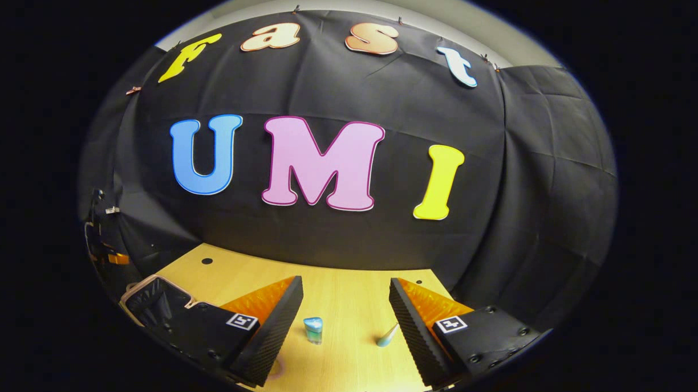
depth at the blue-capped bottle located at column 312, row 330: 0.275 m
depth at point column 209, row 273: 0.470 m
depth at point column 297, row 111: 0.472 m
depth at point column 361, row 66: 0.454 m
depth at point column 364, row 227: 0.600 m
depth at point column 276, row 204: 0.541 m
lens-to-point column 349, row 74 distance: 0.457 m
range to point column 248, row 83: 0.411 m
